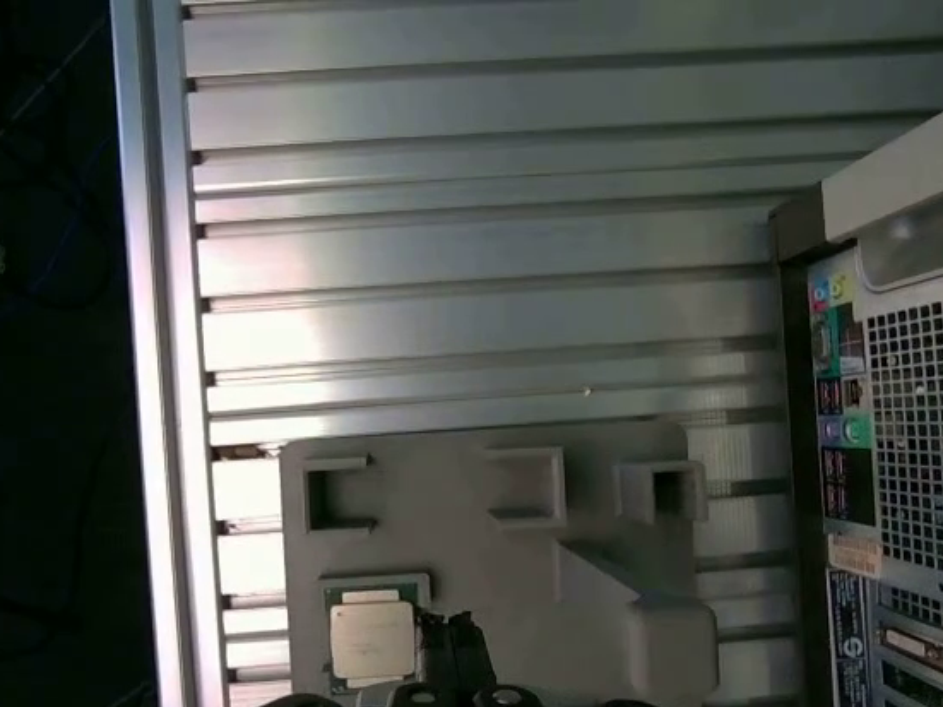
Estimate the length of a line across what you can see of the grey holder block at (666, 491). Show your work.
Physical size ≈ 4.5 cm
Endpoints: (617, 493), (706, 490)
Size in pixels = √((706 − 617)² + (493 − 490)²) = 89 px
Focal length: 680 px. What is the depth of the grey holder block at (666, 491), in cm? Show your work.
Distance = focal length × physical size / size in pixels = 680 × 4.5 / 89 = 34.4 cm
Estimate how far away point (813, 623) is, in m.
0.350
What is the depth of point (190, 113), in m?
0.362
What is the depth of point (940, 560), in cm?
27.8
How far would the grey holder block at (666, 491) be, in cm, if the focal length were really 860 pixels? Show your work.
Distance = focal length × physical size / size in pixels = 860 × 4.5 / 89 = 43.5 cm
